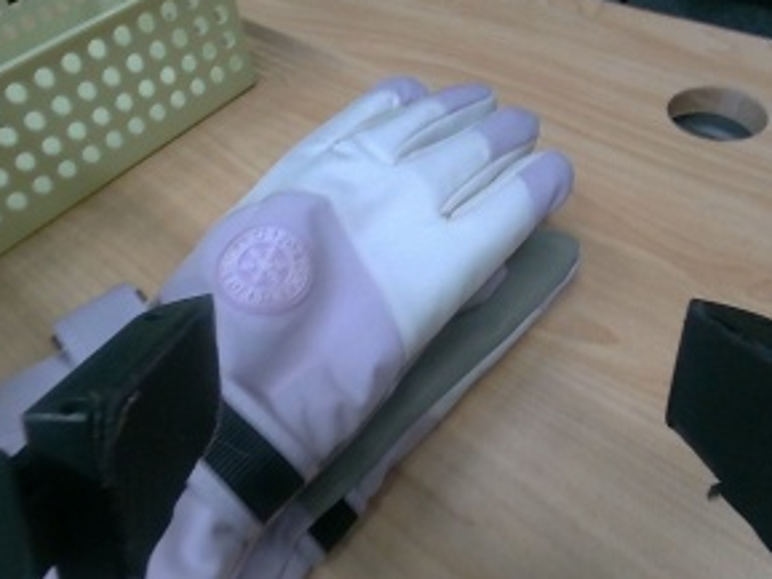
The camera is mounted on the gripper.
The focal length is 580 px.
(1) Rotate the picture 90 degrees clockwise: which edge, bottom or top, is the round emblem now closer to?
Solution: top
(2) Compared with panning right, does panning the camera left carry less or more chance of the round emblem blocking the middle of the view?
Solution: more
